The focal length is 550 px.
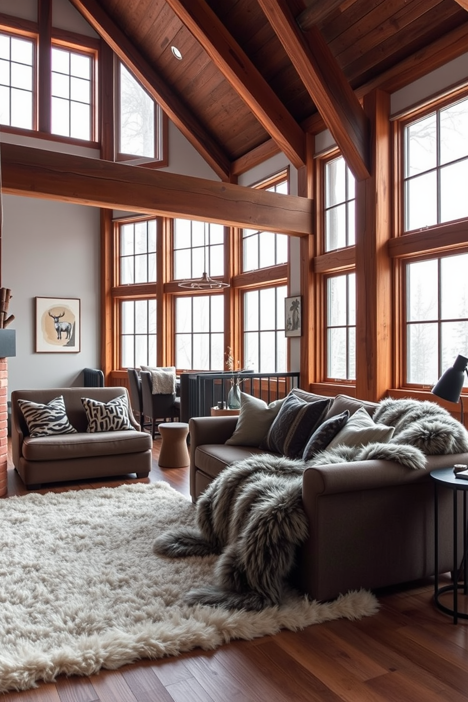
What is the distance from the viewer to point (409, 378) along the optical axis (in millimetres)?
5020

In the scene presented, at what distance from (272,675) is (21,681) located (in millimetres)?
852

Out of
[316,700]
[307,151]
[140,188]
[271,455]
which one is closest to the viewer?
[316,700]

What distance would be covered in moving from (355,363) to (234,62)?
3360mm

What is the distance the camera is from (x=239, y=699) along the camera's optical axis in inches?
70.2

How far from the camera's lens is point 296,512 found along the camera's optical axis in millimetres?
2424

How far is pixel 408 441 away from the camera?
8.94ft

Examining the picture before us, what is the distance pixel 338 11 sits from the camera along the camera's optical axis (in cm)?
491

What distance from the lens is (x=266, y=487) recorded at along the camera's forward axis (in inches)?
105

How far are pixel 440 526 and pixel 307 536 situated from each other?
724 mm

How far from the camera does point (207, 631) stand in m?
2.13

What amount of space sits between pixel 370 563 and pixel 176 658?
0.96 metres

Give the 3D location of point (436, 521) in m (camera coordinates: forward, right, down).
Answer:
(2.48, 0.91, 0.77)

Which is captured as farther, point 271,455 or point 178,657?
point 271,455

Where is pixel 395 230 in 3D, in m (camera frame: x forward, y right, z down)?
(5.11, 1.50, -1.12)

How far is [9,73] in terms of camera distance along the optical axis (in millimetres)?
7910

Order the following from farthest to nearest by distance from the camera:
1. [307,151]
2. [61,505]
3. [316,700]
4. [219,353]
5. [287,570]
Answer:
[219,353]
[307,151]
[61,505]
[287,570]
[316,700]

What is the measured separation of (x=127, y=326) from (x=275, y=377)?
3.41 meters

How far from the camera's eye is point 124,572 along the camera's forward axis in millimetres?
2727

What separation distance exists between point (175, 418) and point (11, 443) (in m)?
2.17

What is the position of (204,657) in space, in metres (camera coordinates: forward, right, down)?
(2.04, -0.11, 1.14)

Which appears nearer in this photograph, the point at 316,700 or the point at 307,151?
the point at 316,700
